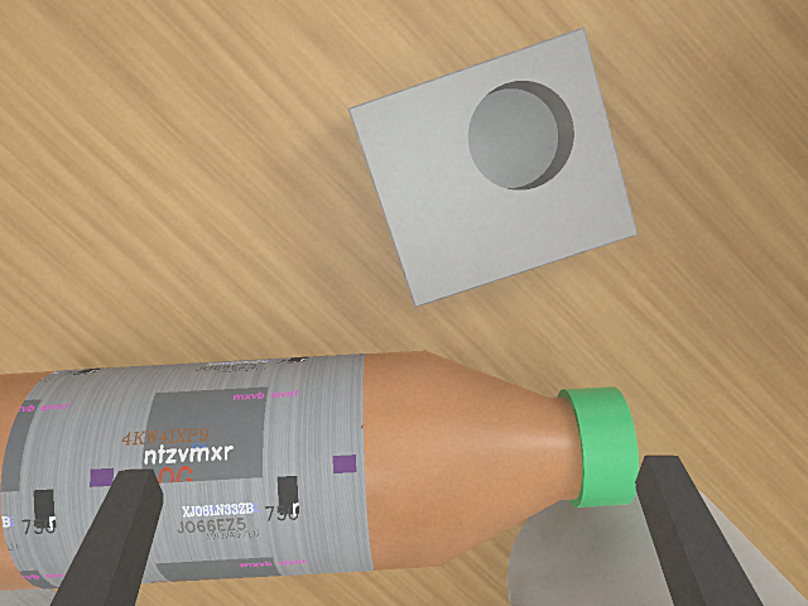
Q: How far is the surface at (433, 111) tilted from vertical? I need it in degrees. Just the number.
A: 90
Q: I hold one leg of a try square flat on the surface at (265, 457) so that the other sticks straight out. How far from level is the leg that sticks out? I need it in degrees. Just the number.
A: 64
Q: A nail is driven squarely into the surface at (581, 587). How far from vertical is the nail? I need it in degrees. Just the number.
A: 90
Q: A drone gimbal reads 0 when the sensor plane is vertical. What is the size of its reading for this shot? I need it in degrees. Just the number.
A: 79
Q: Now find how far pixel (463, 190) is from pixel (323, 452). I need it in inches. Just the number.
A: 3
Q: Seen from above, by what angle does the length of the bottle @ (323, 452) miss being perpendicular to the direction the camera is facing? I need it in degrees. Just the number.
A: 3
